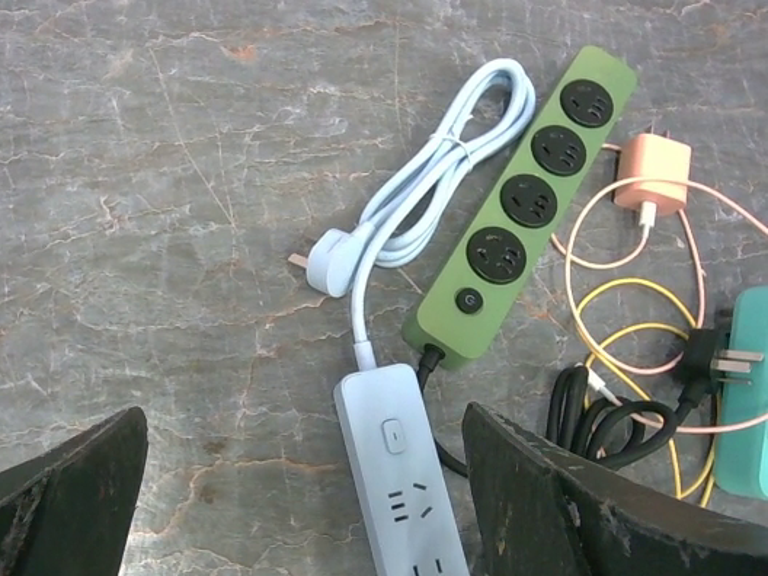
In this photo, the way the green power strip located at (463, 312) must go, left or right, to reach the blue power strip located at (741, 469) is right.
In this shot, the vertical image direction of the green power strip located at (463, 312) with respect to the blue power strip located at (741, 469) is up.
